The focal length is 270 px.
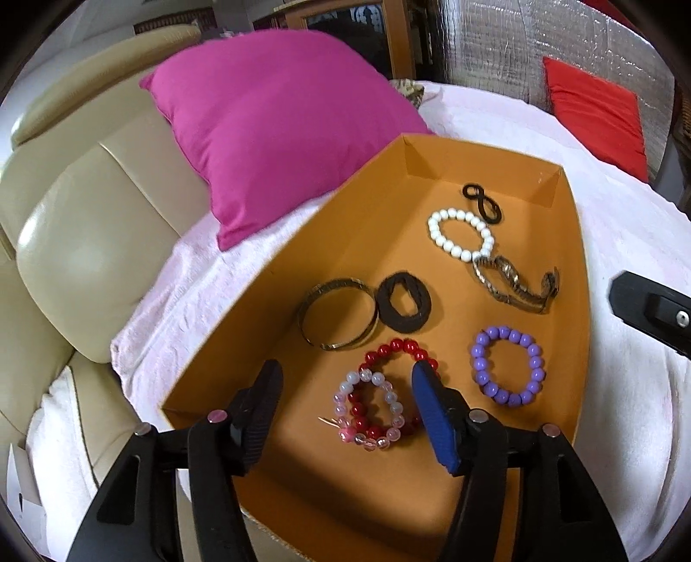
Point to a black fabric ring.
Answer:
(404, 302)

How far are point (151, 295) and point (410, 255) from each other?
305 mm

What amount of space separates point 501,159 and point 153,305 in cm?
43.9

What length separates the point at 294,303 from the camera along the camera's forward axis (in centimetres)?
20.4

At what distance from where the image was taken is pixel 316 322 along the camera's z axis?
0.203 metres

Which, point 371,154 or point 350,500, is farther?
point 371,154

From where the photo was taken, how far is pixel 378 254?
0.770 feet

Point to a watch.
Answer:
(513,281)

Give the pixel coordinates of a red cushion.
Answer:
(595, 113)

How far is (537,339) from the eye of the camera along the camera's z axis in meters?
0.155

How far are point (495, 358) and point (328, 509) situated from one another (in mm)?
144

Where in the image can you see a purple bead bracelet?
(508,365)

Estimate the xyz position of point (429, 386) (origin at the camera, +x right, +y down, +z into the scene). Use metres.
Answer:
(0.032, 0.034, 0.093)

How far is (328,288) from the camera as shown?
0.716ft

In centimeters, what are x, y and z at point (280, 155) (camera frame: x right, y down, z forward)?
(-7.1, -15.6, 25.6)

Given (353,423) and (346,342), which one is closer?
(353,423)

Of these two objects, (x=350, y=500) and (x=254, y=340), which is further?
(x=254, y=340)

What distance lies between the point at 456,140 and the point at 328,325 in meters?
0.249

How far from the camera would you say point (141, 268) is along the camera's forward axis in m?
0.268

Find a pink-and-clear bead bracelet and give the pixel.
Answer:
[367, 410]

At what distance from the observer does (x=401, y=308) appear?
0.633 ft

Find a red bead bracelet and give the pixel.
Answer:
(400, 345)

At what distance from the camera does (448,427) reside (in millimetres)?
71
